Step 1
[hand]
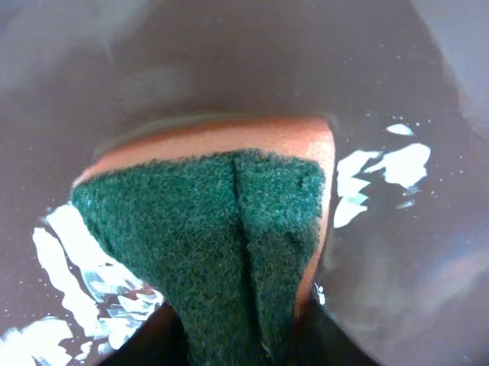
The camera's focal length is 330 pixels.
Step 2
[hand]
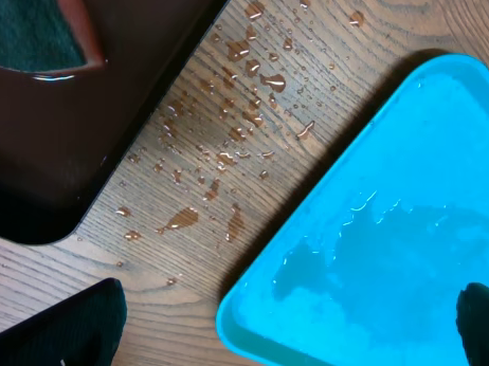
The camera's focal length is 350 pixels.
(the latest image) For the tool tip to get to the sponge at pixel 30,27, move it 125mm to the left, 64mm up and 107mm forward.
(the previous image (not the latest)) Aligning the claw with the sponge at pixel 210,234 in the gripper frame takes 5mm to the left and 35mm up.
